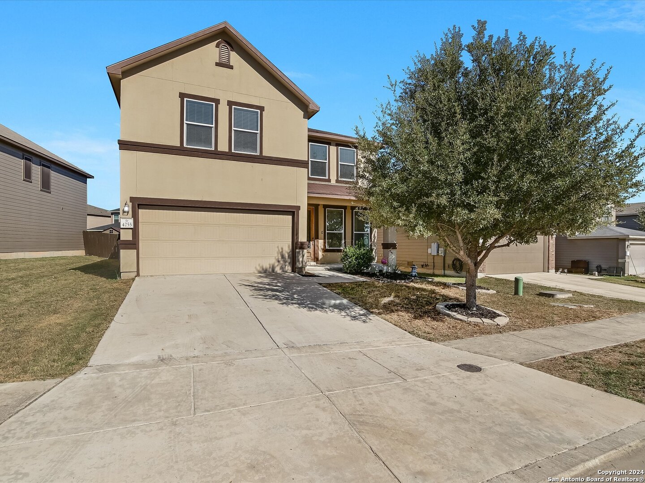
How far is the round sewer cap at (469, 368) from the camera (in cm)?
523.4
